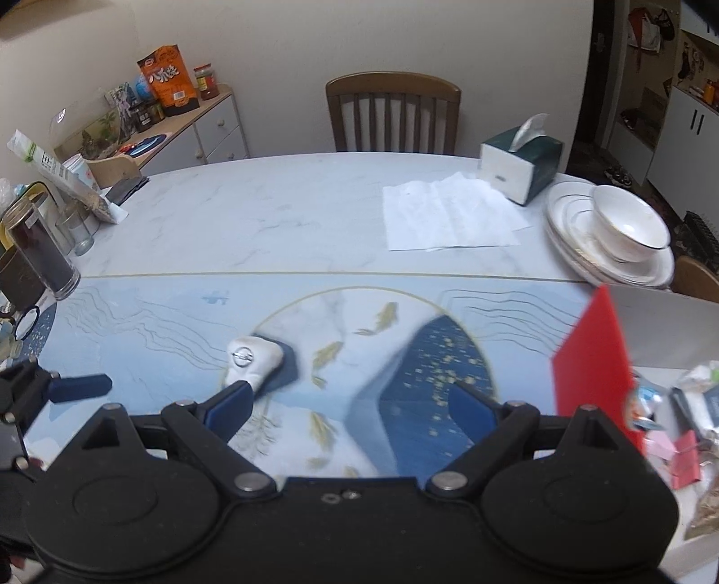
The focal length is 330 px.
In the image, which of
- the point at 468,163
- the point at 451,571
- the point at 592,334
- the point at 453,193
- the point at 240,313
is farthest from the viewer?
the point at 468,163

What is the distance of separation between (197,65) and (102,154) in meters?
0.513

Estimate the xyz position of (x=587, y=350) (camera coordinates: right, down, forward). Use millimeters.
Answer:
(177, 32, 206)

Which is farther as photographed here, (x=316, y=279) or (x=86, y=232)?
(x=86, y=232)

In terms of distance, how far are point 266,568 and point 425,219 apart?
0.414 metres

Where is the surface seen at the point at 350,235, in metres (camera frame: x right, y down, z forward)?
(-0.002, -0.088, 0.403)

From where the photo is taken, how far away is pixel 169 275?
39.2 cm

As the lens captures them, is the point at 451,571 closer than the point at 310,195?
Yes

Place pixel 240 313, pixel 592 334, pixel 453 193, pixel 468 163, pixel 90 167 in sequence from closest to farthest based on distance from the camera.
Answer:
pixel 592 334, pixel 240 313, pixel 453 193, pixel 468 163, pixel 90 167

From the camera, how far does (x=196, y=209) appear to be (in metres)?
0.484

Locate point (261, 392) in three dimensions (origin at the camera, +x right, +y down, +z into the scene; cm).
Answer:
(-7.9, 7.5, 28.1)

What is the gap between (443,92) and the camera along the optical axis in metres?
0.845

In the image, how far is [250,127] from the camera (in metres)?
1.104

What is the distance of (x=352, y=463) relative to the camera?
237 mm

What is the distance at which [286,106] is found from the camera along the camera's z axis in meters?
1.029

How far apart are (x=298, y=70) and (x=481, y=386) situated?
1124mm

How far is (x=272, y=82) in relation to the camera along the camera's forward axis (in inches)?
37.71

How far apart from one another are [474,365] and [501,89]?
1066mm

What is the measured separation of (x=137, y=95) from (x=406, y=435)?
51.16 inches

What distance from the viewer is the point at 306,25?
30.99 inches

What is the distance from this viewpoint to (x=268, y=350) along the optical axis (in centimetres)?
28.2

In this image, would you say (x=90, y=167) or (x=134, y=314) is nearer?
(x=134, y=314)

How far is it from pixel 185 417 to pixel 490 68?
121.6cm
